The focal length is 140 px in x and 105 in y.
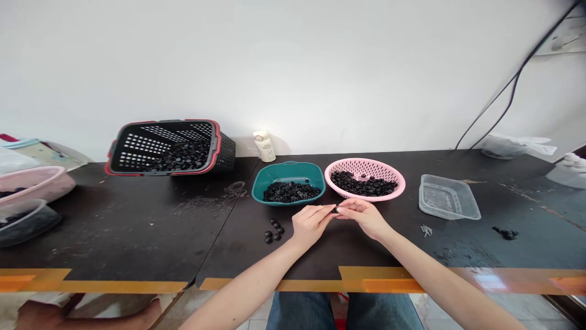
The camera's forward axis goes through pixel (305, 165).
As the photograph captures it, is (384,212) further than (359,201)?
Yes

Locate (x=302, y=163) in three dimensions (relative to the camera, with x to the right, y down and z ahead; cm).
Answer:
(-1.0, -0.8, 53.5)

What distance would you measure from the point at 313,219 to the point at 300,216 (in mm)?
31

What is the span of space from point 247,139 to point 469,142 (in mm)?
1065

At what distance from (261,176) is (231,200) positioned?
0.151 meters

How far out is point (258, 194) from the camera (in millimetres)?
438

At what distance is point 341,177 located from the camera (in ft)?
1.677

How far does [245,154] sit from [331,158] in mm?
436

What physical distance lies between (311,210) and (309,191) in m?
0.150

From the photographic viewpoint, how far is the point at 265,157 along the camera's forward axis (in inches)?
26.04

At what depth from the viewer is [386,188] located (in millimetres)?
448

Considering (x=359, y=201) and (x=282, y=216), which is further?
(x=282, y=216)

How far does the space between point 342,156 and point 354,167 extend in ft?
0.631

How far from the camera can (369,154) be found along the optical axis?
720mm

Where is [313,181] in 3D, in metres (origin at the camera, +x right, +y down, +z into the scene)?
(0.031, 0.083, 0.544)

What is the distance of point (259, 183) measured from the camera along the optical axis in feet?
1.528

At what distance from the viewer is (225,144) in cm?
56.2

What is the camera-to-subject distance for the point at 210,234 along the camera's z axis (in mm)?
393

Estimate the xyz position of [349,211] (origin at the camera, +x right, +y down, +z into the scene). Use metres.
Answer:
(0.092, 0.129, 0.302)

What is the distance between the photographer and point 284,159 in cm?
73.9
